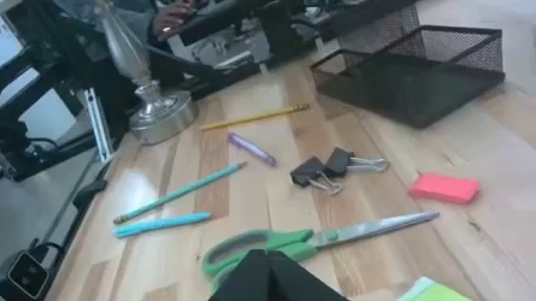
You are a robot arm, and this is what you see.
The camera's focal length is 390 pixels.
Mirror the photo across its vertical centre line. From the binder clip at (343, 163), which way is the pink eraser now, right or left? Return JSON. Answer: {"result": "left"}
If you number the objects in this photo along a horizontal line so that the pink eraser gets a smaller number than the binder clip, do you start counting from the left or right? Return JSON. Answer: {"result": "right"}
